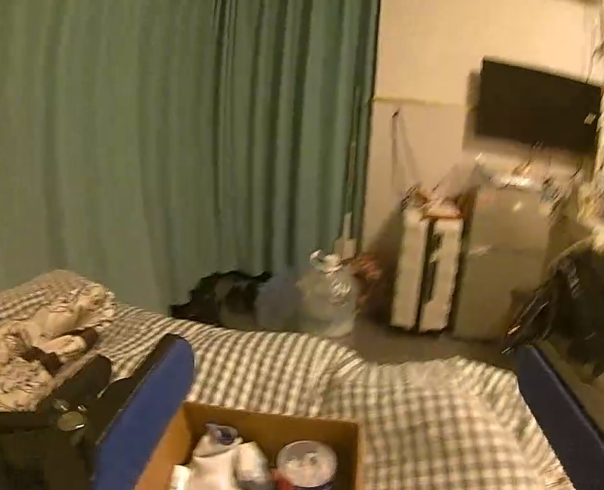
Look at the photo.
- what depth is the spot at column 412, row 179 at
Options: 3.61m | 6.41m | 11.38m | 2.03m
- 2.03m
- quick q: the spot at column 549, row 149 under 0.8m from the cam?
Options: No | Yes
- No
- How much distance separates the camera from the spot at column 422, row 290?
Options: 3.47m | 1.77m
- 1.77m
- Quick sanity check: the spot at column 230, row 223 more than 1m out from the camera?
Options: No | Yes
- Yes
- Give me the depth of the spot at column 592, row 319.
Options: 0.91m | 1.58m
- 0.91m
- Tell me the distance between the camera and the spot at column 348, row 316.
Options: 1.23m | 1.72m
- 1.72m
